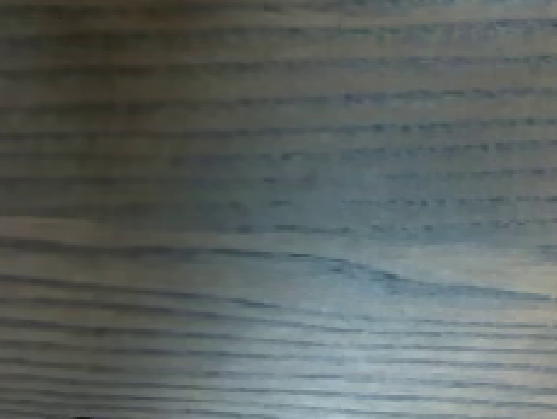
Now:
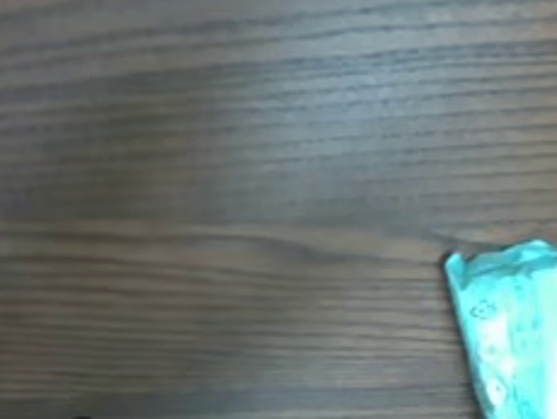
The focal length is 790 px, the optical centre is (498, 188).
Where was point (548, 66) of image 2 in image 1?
out of view
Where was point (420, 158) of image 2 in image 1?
out of view
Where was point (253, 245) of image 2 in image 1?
[295, 267]
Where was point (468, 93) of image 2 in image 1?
out of view
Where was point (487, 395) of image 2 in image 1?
out of view
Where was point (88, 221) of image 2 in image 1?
out of view
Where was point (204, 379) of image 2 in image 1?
out of view
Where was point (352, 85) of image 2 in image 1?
out of view
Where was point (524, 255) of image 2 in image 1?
out of view
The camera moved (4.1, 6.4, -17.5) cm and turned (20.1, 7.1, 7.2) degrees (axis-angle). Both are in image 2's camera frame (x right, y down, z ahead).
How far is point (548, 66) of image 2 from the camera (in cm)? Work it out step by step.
Same point in image 1: out of view, so can't triangulate
Estimated depth ≈ 37.3 cm
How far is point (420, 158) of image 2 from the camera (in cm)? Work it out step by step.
Same point in image 1: out of view, so can't triangulate
Estimated depth ≈ 35.8 cm
